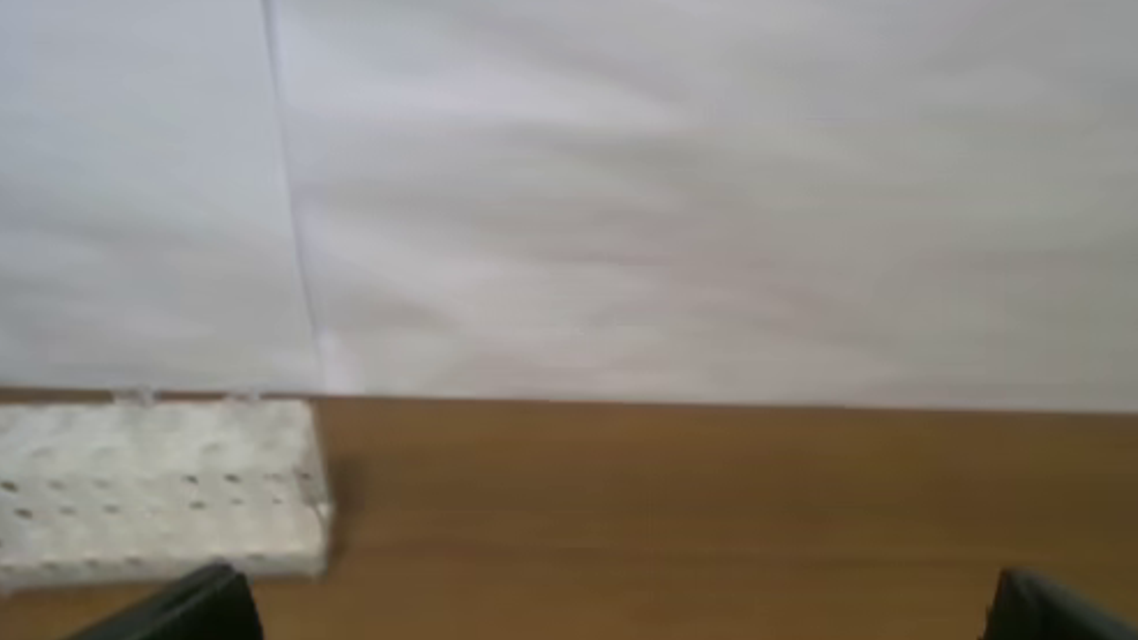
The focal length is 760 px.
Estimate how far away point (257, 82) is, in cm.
48.1
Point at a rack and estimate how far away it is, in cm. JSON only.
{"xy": [135, 493], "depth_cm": 41.4}
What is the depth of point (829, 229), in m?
0.56
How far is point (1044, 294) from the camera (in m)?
0.59
